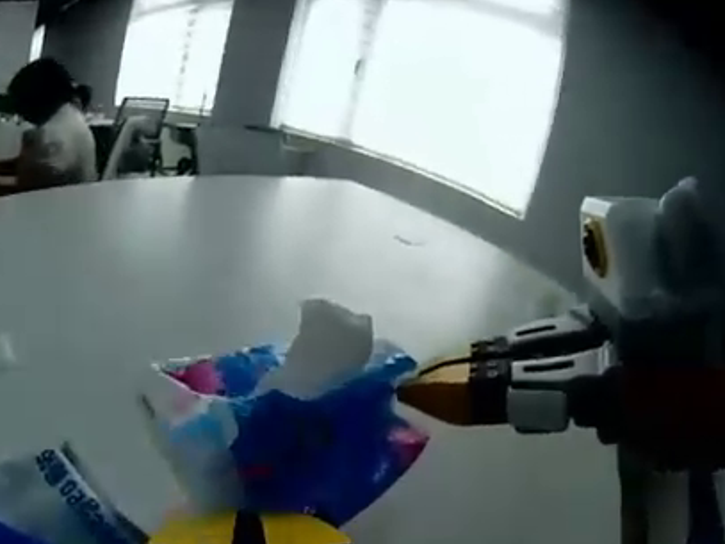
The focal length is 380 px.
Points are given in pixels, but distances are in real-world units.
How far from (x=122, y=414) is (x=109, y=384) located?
0.119 ft

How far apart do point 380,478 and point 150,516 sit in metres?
0.143

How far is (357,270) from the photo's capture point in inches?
22.64

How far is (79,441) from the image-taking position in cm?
18.3

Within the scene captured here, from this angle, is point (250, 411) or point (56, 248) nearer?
point (250, 411)

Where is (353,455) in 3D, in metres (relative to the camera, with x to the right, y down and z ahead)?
(-0.001, 0.074, 0.142)

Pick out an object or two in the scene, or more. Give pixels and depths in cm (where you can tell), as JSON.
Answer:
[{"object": "white table", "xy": [123, 263], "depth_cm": 40.7}, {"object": "white tissue", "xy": [328, 346]}, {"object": "blue tissue pack", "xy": [293, 441], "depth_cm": 11.7}]

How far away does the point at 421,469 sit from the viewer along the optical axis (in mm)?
268

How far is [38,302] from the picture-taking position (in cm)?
29.0

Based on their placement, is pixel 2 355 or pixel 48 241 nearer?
pixel 2 355

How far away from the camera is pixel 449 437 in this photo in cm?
31.0

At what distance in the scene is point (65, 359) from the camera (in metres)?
0.242

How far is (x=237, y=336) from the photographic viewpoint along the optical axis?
1.137 feet

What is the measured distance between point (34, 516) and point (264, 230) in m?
0.541

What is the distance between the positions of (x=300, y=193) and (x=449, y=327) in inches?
21.75

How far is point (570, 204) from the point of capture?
1745 mm

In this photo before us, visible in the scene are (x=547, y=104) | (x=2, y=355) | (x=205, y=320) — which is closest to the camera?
(x=2, y=355)

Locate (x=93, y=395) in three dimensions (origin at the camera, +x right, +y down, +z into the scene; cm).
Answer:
(-20.3, 9.1, 22.3)
